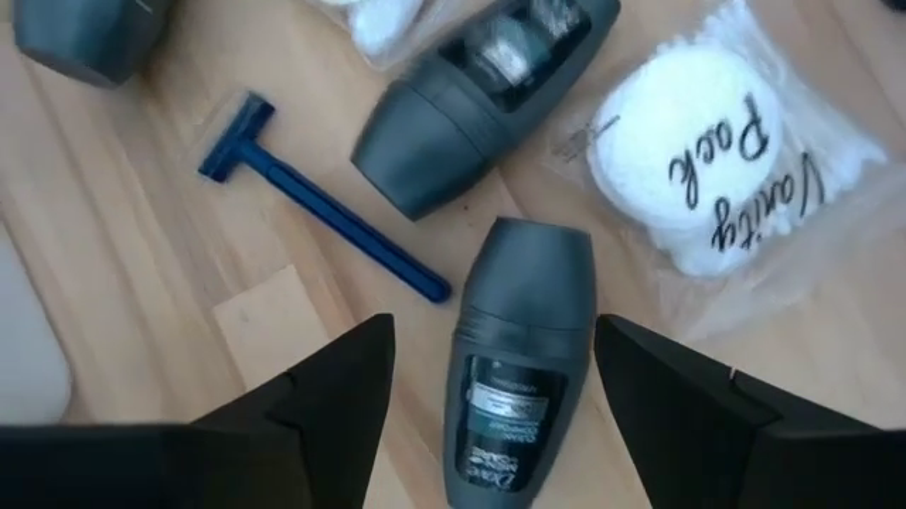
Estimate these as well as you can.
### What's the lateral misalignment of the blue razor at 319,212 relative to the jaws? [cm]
6.4 cm left.

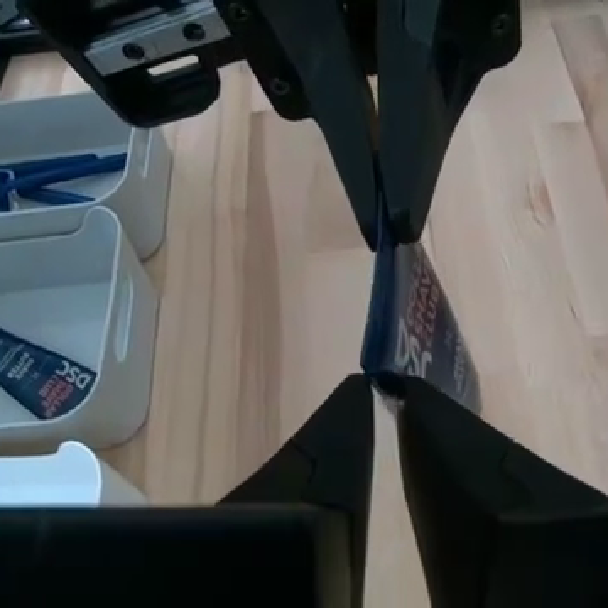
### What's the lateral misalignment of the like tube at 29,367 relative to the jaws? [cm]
21.5 cm left.

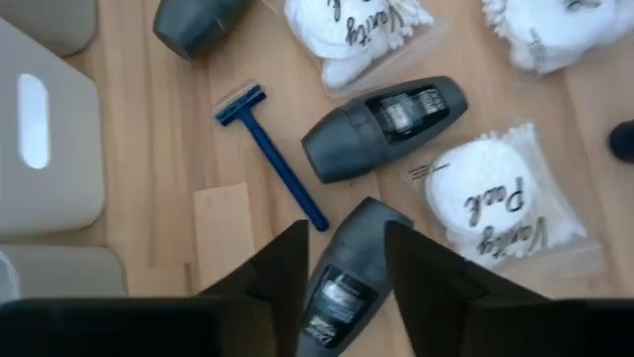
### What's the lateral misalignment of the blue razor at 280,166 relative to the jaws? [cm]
3.7 cm left.

